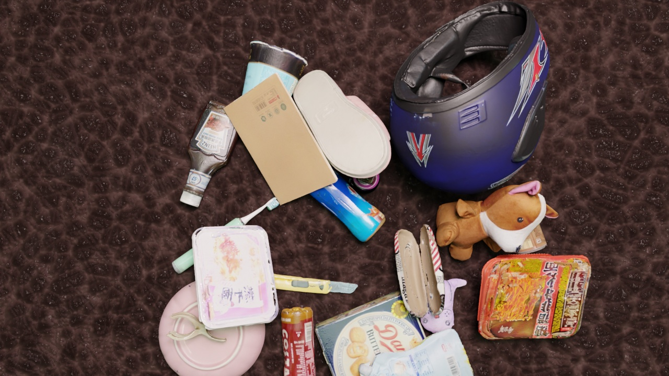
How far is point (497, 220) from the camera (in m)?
0.765
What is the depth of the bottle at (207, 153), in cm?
89.1
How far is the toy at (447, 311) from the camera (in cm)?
87.8
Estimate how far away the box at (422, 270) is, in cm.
85.6
